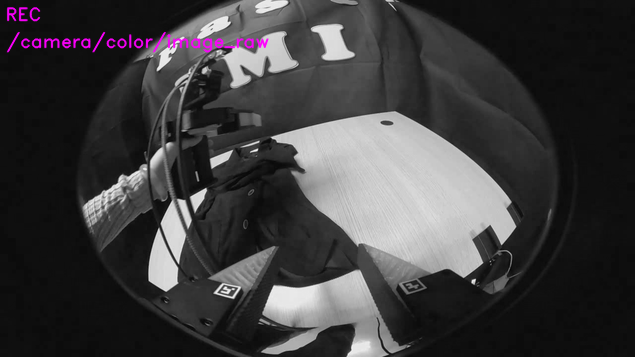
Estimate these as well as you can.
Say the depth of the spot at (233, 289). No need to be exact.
70 mm

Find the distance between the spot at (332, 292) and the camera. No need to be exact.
214 mm

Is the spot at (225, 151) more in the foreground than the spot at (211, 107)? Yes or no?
no

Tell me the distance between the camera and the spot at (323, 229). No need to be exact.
303 mm

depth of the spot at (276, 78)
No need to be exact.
586 mm

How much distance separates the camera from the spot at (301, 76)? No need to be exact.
584 mm

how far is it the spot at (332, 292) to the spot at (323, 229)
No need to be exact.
135 mm

